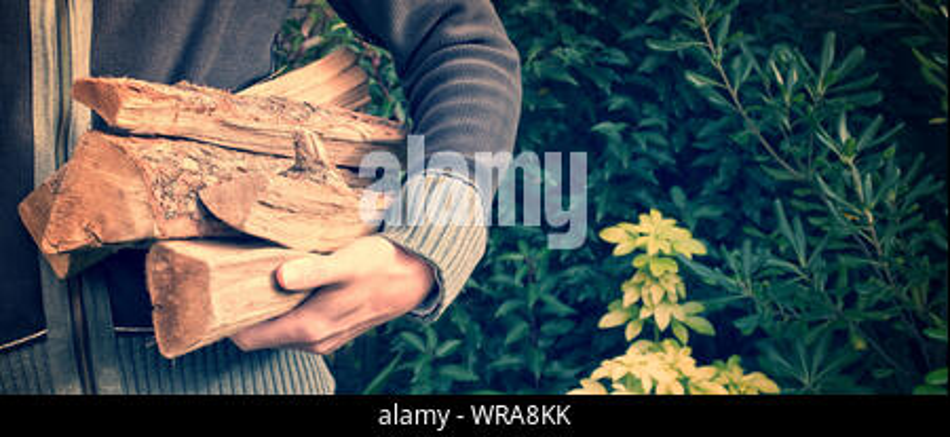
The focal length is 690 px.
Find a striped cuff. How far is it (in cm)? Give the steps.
Position in the image: (440, 233)
Edges: (433, 172), (444, 311)
Apparent size = sqrt((444 - 433)^2 + (311 - 172)^2) = 139 px
Actual size: about 10.0 cm
Distance from the camera = focal length * actual size / apparent size = 690 * 10.0 / 139 = 49.6 cm
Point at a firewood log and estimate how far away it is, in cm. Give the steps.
Position in the image: (233, 117)
Edges: (72, 91), (402, 142)
Apparent size = sqrt((402 - 72)^2 + (142 - 91)^2) = 334 px
Actual size: about 22.6 cm
Distance from the camera = focal length * actual size / apparent size = 690 * 22.6 / 334 = 46.7 cm
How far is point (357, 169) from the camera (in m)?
0.549
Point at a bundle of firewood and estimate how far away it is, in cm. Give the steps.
Position in the image: (214, 191)
Edges: (36, 241), (400, 131)
Apparent size = sqrt((400 - 36)^2 + (241 - 131)^2) = 380 px
Actual size: about 24.0 cm
Distance from the camera = focal length * actual size / apparent size = 690 * 24.0 / 380 = 43.6 cm
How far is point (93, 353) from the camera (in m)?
0.503
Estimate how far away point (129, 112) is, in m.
0.429
